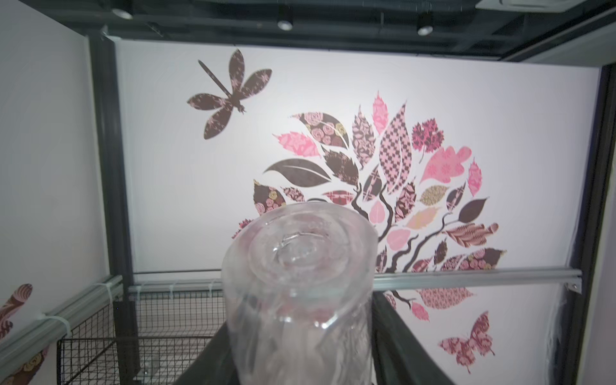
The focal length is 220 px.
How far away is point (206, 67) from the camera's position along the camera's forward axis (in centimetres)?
48.8

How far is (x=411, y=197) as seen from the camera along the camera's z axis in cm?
56.4

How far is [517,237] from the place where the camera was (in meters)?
0.60

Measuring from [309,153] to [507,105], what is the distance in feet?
1.70

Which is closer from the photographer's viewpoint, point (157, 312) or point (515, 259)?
point (157, 312)

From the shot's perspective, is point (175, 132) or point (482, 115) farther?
point (482, 115)

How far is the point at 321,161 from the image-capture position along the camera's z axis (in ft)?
1.75

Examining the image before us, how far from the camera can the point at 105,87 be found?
1.486 ft

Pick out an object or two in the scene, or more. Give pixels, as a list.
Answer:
- clear bottle [297,300]

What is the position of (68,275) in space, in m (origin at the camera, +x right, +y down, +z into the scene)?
(-0.461, 0.164, 0.407)

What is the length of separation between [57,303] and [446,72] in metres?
0.92

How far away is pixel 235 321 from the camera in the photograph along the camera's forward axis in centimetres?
7.2

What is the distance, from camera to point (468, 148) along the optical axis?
557 mm

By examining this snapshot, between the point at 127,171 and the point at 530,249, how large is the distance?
107.4 cm

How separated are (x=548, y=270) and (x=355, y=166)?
61.0 cm

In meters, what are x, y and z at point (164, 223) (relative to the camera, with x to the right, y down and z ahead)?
(-0.358, 0.090, 0.521)

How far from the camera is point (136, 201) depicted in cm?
51.1

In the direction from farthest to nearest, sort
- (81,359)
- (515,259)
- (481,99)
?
(515,259), (481,99), (81,359)
